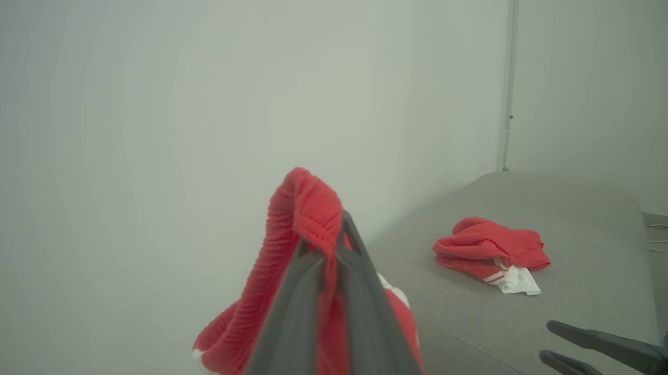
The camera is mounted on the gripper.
How far back from the lens is point (112, 217), in millimetres? Reply in plain English.
Roughly 403 mm from the viewpoint.
How far back from the lens is point (291, 32), in millimetres? Reply in plain English.
Roughly 543 mm from the viewpoint.
How far back from the lens is point (407, 278), in millimetres? Reply in plain English.
Roughly 531 mm from the viewpoint.
How far back from the lens is point (249, 160), in millimetres? Reply in plain English.
Roughly 544 mm from the viewpoint.
How far back from the lens is point (160, 183), in millimetres? Reply in plain English.
Roughly 442 mm from the viewpoint.
How far back from the lens is point (221, 66), in millimetres? Reply in plain English.
Roughly 466 mm from the viewpoint.
need distance point (291, 32) to point (221, 66)
(in millimetres) Reply in plain English.
roughly 181 mm
From this vantage point, how far off is point (618, 267), in millimetres? Reply in plain English.
I'd estimate 468 mm.
